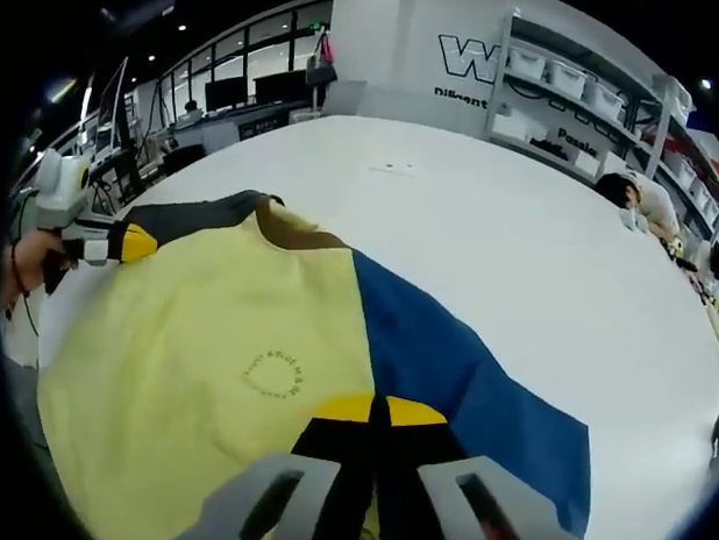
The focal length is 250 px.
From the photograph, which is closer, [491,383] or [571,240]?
[491,383]

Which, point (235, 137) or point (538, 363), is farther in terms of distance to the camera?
point (235, 137)

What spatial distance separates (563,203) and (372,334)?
507 mm

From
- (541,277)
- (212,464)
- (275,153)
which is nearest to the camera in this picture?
(212,464)

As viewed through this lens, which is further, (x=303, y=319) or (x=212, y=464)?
(x=303, y=319)

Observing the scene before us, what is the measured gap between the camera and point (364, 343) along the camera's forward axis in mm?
133

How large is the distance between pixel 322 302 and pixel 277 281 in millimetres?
39

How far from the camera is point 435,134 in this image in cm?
67.2

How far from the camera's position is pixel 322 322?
5.62 inches

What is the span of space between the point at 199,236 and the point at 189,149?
2.457 metres

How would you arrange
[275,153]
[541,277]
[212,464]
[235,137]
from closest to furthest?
[212,464]
[541,277]
[275,153]
[235,137]

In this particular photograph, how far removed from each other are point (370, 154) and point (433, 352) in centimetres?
40.2

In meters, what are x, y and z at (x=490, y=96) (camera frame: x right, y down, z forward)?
(1.197, -1.700, 1.667)

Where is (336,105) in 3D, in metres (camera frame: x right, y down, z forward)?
(-0.237, -1.535, 1.917)

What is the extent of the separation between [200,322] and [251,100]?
4.202 metres

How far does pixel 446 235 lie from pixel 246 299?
18.7 cm

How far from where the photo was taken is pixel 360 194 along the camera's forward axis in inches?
11.31

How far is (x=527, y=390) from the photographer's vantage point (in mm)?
111

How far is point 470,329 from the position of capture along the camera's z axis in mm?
137

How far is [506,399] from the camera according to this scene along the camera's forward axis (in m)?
0.102

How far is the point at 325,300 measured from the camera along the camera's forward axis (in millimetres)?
152

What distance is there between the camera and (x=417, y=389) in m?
0.112

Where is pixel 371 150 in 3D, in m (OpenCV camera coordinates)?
(0.021, -0.235, 0.445)
